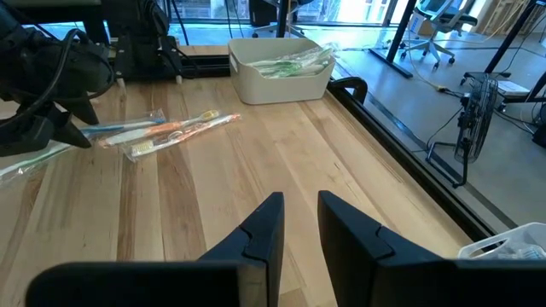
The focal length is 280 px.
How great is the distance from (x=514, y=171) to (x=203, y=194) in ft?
7.66

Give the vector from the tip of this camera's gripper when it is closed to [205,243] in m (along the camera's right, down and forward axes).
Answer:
(-0.090, 0.080, 0.192)

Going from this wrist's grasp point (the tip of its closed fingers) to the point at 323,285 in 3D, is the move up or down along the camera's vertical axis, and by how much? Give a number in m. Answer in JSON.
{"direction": "down", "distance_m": 0.117}

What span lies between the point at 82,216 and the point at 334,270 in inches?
12.95

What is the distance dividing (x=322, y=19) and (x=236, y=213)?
389.1 centimetres

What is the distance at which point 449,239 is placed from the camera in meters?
0.35

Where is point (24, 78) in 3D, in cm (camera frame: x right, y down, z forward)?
(-25.8, -7.6, 27.7)

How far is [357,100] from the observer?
0.56m

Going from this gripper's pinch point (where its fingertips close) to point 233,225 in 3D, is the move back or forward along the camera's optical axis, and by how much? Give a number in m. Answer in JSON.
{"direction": "forward", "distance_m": 0.215}

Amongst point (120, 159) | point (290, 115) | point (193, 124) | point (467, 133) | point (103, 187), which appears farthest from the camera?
point (467, 133)

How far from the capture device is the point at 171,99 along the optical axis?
0.51m

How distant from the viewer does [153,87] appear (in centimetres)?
53.8

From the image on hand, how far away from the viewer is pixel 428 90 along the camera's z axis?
270.3 cm

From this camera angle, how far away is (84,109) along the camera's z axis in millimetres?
366

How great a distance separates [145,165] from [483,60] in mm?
4462

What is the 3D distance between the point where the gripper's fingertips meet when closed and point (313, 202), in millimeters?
262

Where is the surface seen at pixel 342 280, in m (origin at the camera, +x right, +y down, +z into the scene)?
(0.018, 0.036, 0.077)

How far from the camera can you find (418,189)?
408 mm

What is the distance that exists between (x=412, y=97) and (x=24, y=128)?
9.106ft

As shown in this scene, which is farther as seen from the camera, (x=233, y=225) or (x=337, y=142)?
(x=337, y=142)

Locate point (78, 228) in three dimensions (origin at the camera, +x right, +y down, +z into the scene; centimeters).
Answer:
(-21.6, 8.1, 29.6)

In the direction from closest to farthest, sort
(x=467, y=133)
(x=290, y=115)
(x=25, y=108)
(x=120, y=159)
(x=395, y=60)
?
(x=25, y=108), (x=120, y=159), (x=290, y=115), (x=467, y=133), (x=395, y=60)

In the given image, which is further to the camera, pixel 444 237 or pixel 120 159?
pixel 120 159

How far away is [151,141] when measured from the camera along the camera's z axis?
416 millimetres

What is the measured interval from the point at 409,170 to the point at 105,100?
1.736ft

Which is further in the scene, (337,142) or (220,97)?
(220,97)

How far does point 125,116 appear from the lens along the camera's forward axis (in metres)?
0.46
